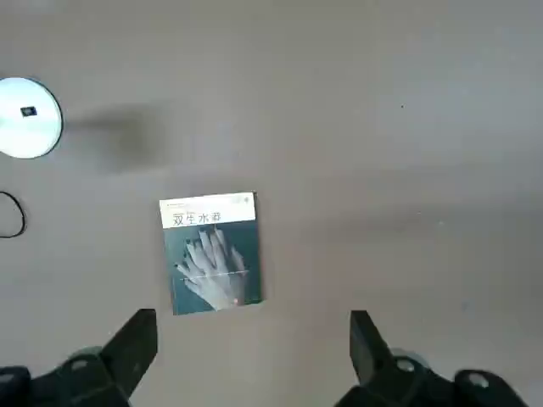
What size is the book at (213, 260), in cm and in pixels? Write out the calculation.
True size ≈ 21.1 cm
Opposite edges: (207, 196), (219, 310)
Size in pixels = sqrt((219 - 207)^2 + (310 - 196)^2) = 115 px
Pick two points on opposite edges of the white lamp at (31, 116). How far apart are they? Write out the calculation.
True size ≈ 13.5 cm
Opposite edges: (31, 80), (31, 158)
Size in pixels = 158 - 80 = 78 px
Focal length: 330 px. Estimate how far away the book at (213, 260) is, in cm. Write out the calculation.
Depth = focal length * true size / size in pixels = 330 * 21.1 / 115 = 60.5 cm
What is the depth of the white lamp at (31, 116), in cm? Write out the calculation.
Depth = focal length * true size / size in pixels = 330 * 13.5 / 78 = 57.1 cm
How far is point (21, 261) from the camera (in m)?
0.628
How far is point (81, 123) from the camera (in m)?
0.586
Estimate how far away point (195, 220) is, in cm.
58.5
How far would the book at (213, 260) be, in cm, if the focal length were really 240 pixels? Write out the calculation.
Depth = focal length * true size / size in pixels = 240 * 21.1 / 115 = 44.0 cm
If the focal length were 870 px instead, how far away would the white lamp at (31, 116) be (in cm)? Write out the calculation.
Depth = focal length * true size / size in pixels = 870 * 13.5 / 78 = 150.6 cm
